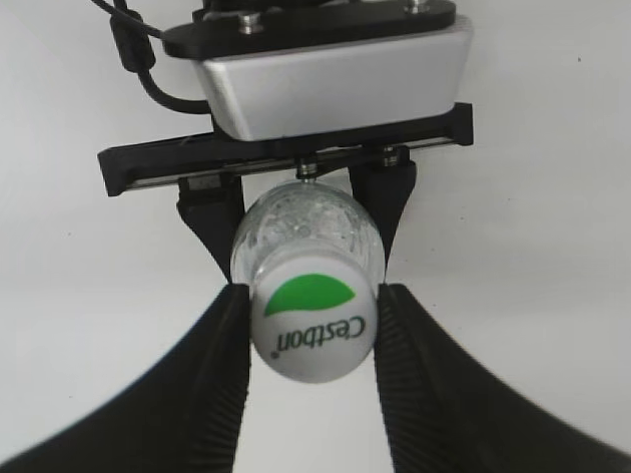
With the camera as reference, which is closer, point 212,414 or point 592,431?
point 212,414

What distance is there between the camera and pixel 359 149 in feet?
0.663

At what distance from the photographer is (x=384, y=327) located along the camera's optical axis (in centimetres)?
10.9

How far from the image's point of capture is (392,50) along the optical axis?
11.8cm

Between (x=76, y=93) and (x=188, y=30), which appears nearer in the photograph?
(x=188, y=30)

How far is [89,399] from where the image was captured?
292mm

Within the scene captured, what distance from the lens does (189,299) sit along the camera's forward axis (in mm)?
289

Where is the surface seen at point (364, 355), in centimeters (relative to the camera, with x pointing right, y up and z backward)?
(1.1, -2.7, -11.3)

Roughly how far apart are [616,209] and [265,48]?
0.253m

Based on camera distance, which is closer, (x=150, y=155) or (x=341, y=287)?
(x=341, y=287)

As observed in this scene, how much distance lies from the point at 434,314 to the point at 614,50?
18.4 cm

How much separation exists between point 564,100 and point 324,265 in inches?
9.42

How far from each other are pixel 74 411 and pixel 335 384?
0.152 m

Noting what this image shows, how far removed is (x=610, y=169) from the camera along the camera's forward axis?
28.4 cm

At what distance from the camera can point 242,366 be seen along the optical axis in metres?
0.108

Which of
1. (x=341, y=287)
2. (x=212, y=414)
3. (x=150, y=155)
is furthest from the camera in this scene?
(x=150, y=155)

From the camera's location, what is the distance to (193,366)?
8.4 cm

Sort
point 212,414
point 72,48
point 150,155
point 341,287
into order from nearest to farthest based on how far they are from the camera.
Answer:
point 212,414
point 341,287
point 150,155
point 72,48

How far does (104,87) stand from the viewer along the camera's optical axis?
0.282 metres

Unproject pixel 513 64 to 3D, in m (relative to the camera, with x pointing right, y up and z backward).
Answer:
(0.114, 0.099, -0.282)

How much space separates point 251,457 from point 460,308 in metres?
0.150

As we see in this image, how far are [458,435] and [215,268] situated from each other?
0.774ft

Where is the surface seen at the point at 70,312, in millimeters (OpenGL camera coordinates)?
(-142, -44, -290)
